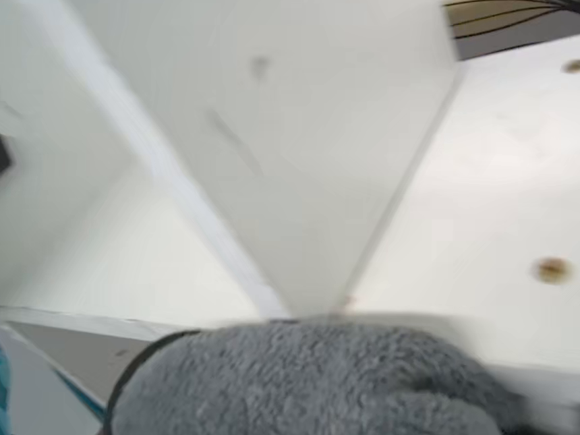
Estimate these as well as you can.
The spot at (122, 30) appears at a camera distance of 9 centimetres.
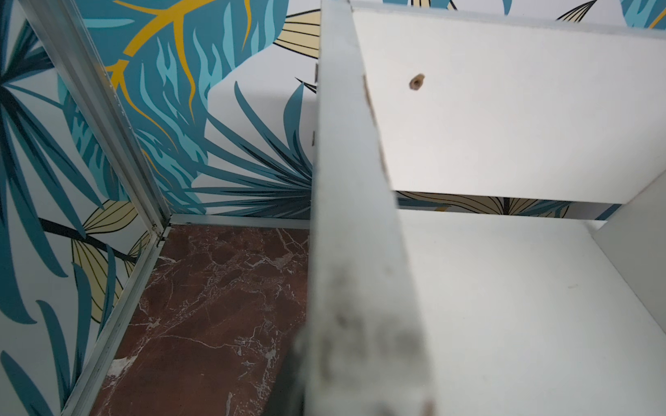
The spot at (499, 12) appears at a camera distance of 31 centimetres.
